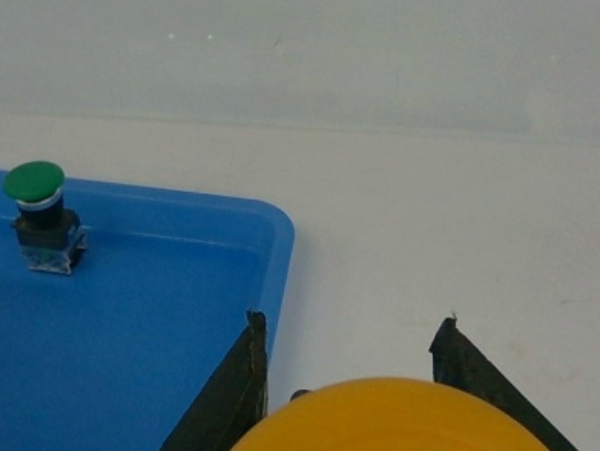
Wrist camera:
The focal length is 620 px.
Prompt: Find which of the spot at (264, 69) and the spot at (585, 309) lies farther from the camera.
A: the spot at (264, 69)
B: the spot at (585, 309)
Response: A

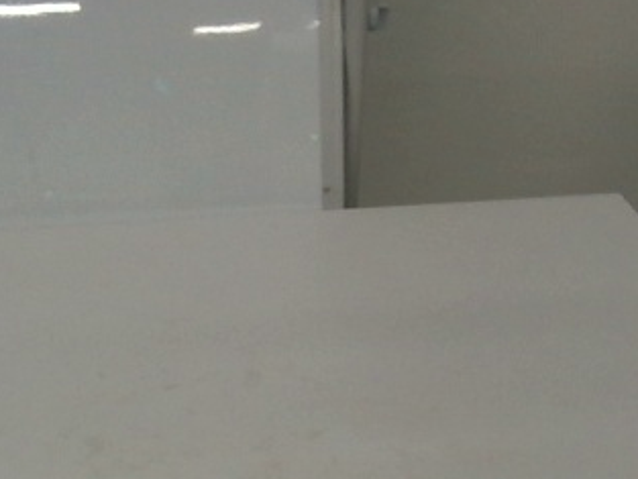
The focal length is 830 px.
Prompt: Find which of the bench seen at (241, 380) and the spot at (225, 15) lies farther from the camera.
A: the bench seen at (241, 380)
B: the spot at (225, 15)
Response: B

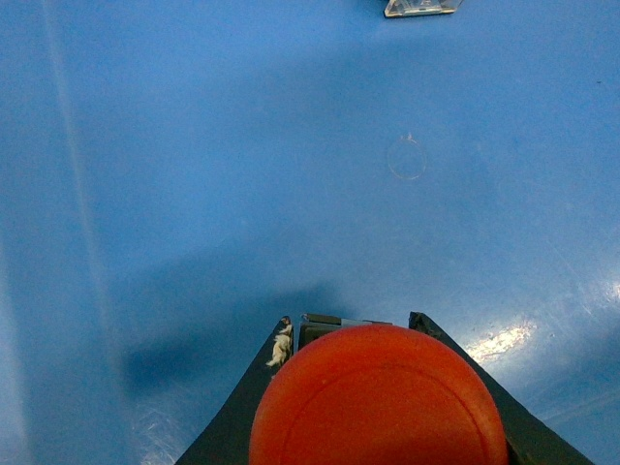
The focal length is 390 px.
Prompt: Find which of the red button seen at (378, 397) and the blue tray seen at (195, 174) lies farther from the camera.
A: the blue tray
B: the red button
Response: A

